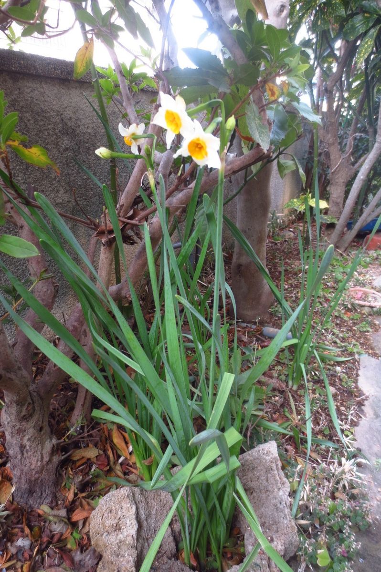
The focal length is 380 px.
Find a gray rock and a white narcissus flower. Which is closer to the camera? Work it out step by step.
Gray rock: at (267, 500), depth ≈ 42.7 cm
White narcissus flower: at (172, 117), depth ≈ 31.1 cm
Depths: 31.1 < 42.7
Answer: white narcissus flower
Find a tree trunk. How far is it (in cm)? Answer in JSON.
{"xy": [257, 236], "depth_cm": 80.2}
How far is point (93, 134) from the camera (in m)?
0.741
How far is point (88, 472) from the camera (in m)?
0.504
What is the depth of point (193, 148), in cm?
30.3
